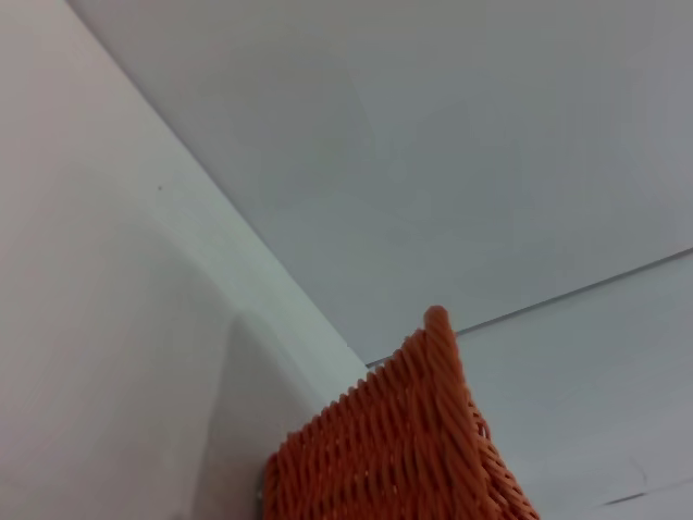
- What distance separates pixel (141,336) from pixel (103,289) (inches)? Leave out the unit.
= 0.9
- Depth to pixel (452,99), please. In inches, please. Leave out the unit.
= 13.6
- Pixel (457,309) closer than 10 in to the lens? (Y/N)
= N
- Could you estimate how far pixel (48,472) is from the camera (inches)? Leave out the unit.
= 7.1
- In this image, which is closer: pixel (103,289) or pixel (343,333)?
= pixel (103,289)
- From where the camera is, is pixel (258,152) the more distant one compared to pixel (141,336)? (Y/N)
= Y
